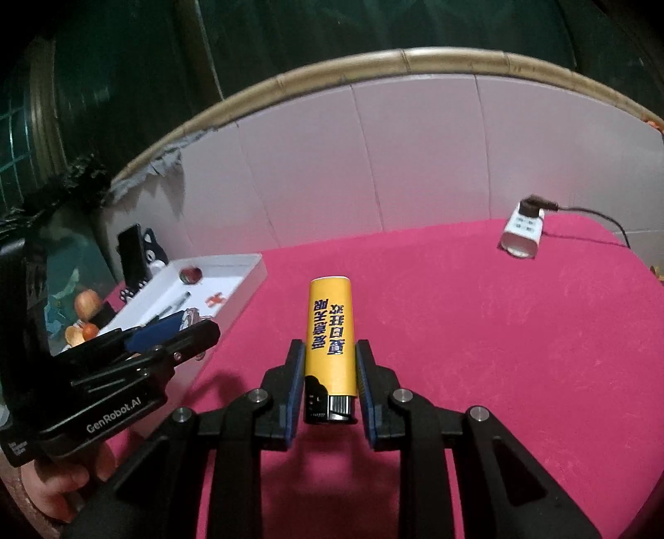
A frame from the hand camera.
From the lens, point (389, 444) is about 6.2 centimeters away.
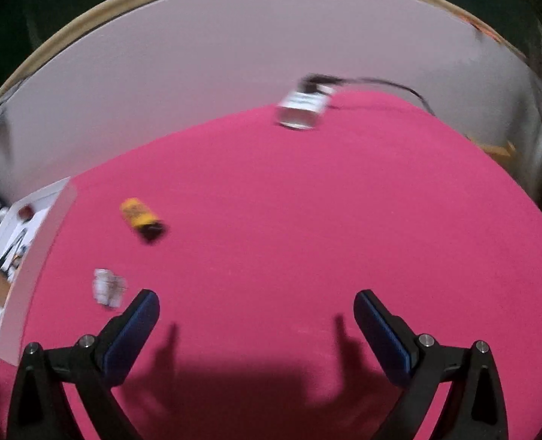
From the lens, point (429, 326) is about 11.6 centimeters away.
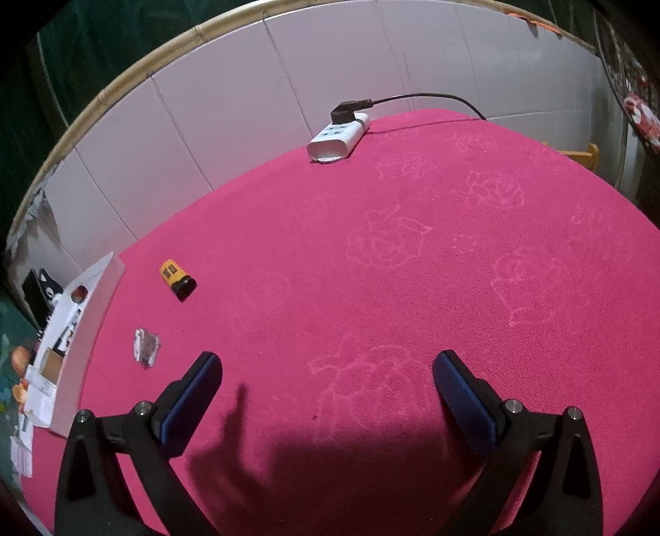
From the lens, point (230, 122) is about 32.8 centimeters away.
